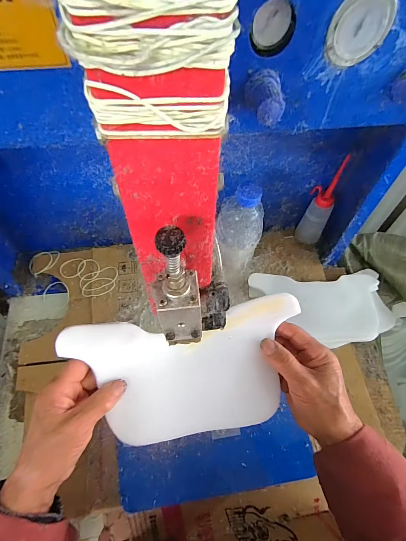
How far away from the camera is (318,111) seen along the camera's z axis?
1.226ft

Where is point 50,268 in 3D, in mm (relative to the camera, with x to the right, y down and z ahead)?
(-321, 2, 625)

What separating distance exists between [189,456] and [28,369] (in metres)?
0.323

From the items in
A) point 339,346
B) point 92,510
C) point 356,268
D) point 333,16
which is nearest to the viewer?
point 333,16

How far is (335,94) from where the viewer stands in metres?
0.363

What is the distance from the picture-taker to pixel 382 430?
1.527 feet

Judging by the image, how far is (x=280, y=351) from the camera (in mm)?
321

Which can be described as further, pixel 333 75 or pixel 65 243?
pixel 65 243

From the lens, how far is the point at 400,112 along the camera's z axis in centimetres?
37.5

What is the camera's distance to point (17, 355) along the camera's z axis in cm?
52.7

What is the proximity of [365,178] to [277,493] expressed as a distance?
54.8 centimetres

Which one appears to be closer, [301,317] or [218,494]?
[218,494]

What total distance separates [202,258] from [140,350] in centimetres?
14.1

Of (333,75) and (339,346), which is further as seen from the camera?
(339,346)

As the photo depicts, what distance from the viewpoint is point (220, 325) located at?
0.293 metres

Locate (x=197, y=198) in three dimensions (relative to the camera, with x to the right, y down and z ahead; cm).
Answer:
(-0.4, -4.2, 19.2)

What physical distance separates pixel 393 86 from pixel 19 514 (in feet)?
1.833

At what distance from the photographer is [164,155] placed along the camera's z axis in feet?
0.549

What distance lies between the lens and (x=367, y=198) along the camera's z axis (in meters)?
0.503

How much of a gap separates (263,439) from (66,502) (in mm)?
308

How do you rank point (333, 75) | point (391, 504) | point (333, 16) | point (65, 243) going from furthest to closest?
point (65, 243), point (333, 75), point (333, 16), point (391, 504)

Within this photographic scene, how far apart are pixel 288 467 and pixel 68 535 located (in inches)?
12.37

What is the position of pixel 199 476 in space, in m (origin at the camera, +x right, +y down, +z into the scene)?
(-0.006, 0.317, 0.417)
